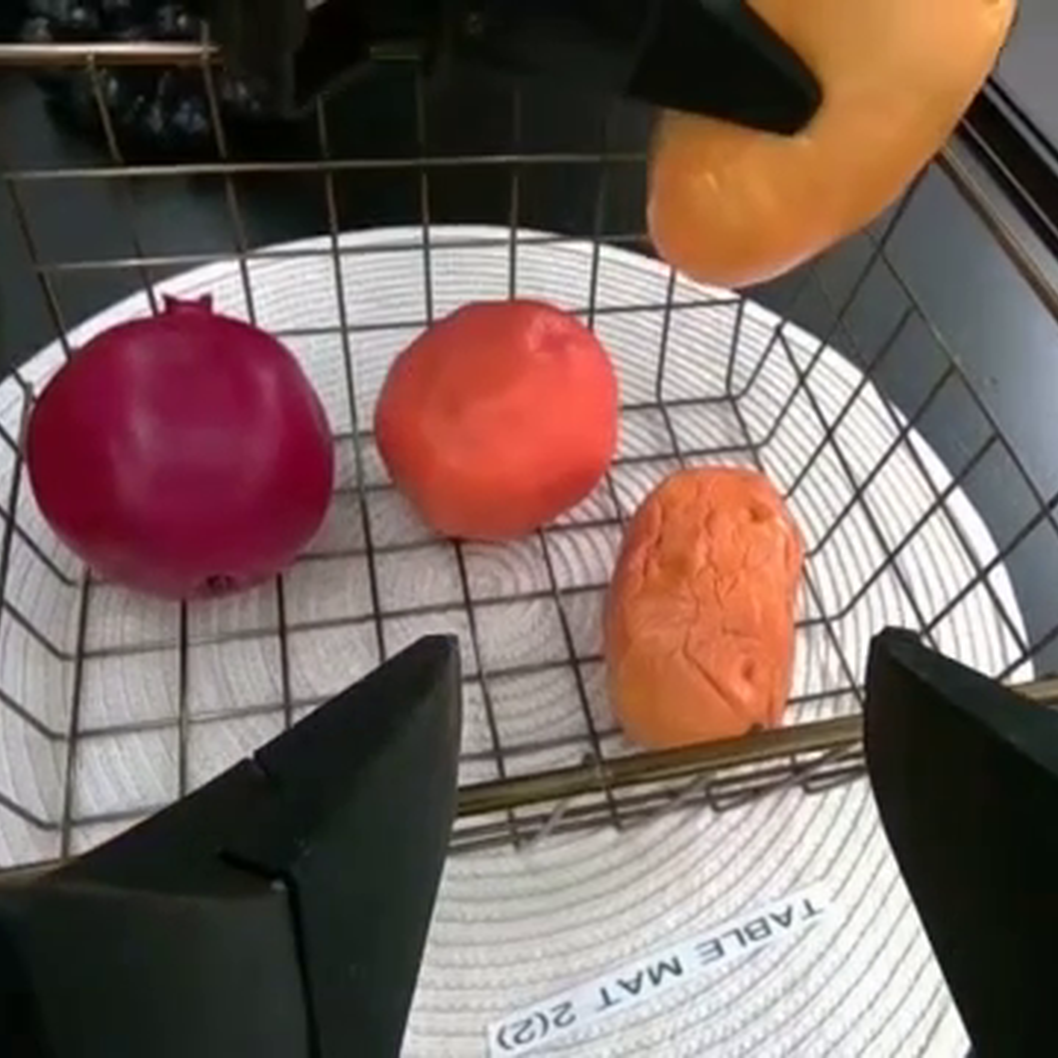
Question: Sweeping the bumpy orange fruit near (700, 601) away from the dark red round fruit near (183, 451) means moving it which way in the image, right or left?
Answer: right

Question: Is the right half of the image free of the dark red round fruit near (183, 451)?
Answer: yes

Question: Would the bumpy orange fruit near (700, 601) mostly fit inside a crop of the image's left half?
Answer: no

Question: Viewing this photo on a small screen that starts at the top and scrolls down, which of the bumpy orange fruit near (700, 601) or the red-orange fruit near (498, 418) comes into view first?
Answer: the red-orange fruit

